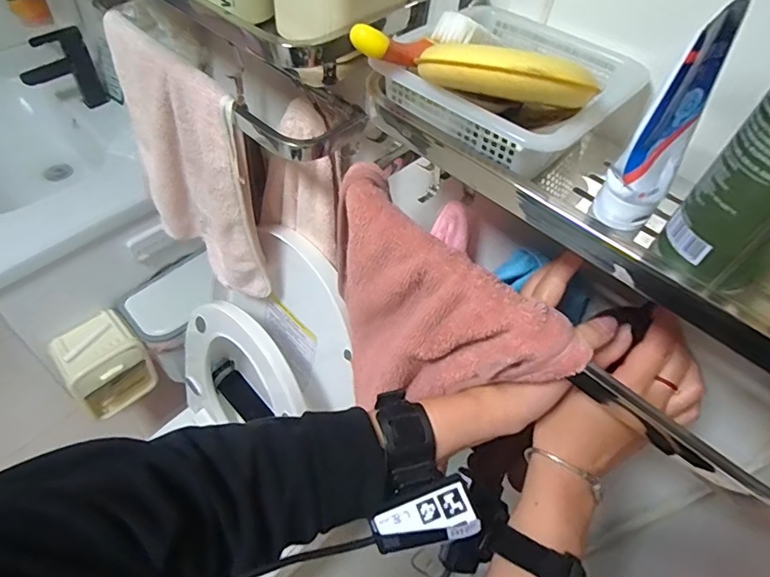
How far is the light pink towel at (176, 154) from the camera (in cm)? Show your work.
Edge pixels: (106, 13), (265, 297)
Real size: about 45.2 cm
Apparent size = sqrt((265 - 106)^2 + (297 - 13)^2) = 325 px
Focal length: about 490 px
Distance from the camera = focal length * real size / apparent size = 490 * 45.2 / 325 = 68.1 cm
